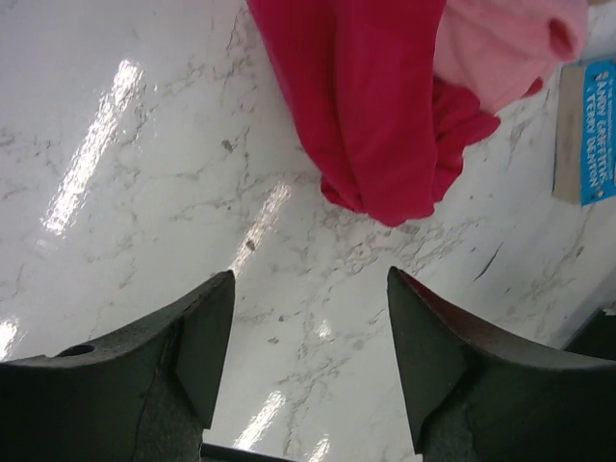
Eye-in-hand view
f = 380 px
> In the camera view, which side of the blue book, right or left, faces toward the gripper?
Left.
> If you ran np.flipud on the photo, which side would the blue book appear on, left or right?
Right.
